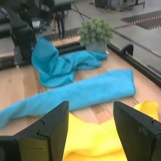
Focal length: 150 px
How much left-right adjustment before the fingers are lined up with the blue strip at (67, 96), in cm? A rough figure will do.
4 centimeters left
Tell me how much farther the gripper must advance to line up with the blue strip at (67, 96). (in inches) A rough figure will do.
11 inches
